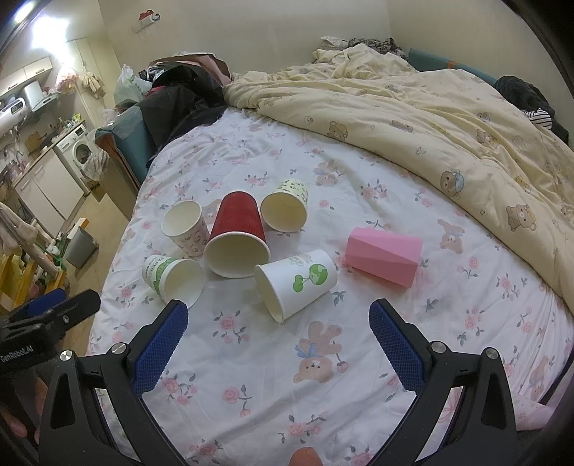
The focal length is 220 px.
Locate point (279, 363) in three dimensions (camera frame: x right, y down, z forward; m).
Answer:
(0.001, 0.142, 0.223)

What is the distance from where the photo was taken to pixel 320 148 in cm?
48.6

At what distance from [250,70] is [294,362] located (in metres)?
1.506

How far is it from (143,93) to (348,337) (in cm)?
133.7

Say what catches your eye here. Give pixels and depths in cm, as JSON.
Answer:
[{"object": "red ribbed cup", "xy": [237, 237], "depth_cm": 26.3}, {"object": "white sheet", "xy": [359, 358], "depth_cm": 20.6}, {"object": "cream bear-print duvet", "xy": [431, 118], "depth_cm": 40.0}, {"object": "pink faceted cup", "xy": [382, 256], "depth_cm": 23.9}, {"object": "green tree drawing", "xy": [296, 281], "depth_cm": 22.7}, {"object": "small speckled cup", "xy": [285, 210], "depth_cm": 32.3}]

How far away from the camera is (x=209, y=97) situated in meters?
0.953

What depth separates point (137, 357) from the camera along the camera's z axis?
0.061 meters

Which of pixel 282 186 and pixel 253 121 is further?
pixel 253 121

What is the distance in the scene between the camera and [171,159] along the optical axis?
560 mm

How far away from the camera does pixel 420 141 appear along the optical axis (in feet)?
1.108

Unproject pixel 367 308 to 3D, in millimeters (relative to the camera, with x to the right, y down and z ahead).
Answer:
(110, 85, 247)

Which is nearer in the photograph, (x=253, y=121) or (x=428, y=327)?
(x=428, y=327)

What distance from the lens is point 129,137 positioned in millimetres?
477

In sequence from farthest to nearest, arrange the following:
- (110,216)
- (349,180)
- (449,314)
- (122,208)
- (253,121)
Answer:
(110,216), (122,208), (253,121), (349,180), (449,314)

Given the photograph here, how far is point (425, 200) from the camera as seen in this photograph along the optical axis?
321 millimetres

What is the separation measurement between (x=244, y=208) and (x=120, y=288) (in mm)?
264

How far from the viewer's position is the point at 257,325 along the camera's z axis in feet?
0.863

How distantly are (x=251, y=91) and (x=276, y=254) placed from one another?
2.321 ft
